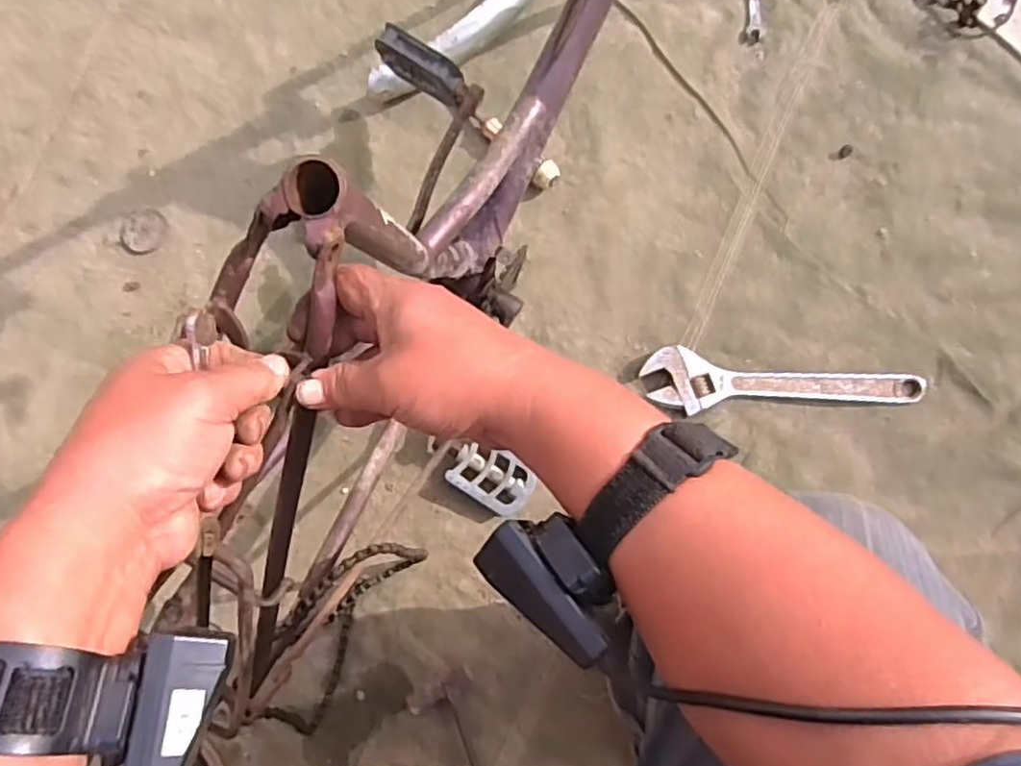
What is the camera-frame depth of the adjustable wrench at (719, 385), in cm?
75.9
